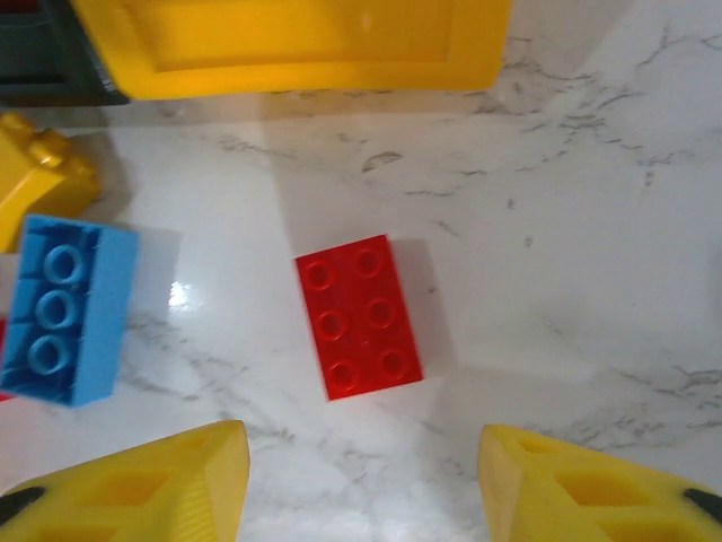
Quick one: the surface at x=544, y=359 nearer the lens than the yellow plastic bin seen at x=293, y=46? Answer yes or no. no
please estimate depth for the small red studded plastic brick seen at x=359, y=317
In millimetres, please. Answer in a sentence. It's about 139 mm away.
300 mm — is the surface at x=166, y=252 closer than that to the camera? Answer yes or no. yes
